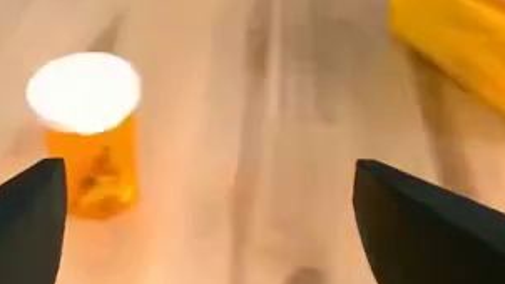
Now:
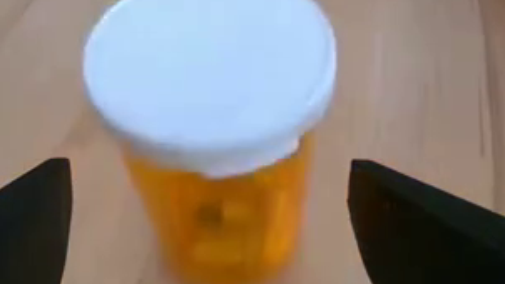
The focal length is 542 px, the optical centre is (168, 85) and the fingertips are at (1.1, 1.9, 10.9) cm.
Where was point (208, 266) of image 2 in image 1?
[88, 202]
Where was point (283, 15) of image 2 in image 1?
[120, 77]
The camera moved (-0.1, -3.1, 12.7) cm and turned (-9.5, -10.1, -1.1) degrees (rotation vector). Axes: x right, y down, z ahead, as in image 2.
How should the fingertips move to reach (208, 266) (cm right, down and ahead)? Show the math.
In image 1: (88, 202)
Lens distortion: small
Without the rotation = (88, 202) rotated by (9.5, 10.1, 1.1) degrees = (184, 109)
Disparity in y = 109 - 266 = -157 px
Pixels from centre = 109 - 85 = 24 px
Depth = (focal length * move down - pixels from centre * move ahead) / disparity = (542 * (-3.1) - 24 * 12.7) / (-157) = (-1680.2 - 304.8) / (-157) = -1985 / (-157) = 12.6 cm
Right of the camera = (x - centre x) * depth / focal length = (208 - 168) * 12.6 / 542 = 0.9 cm
Down from the camera = (y - centre y) * depth / focal length = (266 - 85) * 12.6 / 542 = 4.2 cm
From the fingertips = (right, down, depth) - fingertips = (0.9, 4.2, 12.6) - (1.1, 1.9, 10.9) = (-0.2, 2.3, 1.7) cm
Between the fingers? no
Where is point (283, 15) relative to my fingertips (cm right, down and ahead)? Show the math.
In image 1: (120, 77)
Lens distortion: small
Without the rotation = (120, 77) rotated by (9.5, 10.1, 1.1) degrees = (217, -14)
Disparity in x = 217 - 283 = -66 px
Pixels from centre = 217 - 168 = 49 px
Depth = (focal length * move right - pixels from centre * move ahead) / disparity = (542 * (-0.1) - 49 * 12.7) / (-66) = (-54.2 - 622.3) / (-66) = -676.5 / (-66) = 10.2 cm
Right of the camera = (x - centre x) * depth / focal length = (283 - 168) * 10.2 / 542 = 2.2 cm
Down from the camera = (y - centre y) * depth / focal length = (15 - 85) * 10.2 / 542 = -1.3 cm
From the fingertips = (right, down, depth) - fingertips = (2.2, -1.3, 10.2) - (1.1, 1.9, 10.9) = (1.1, -3.2, -0.7) cm
Between the fingers? no
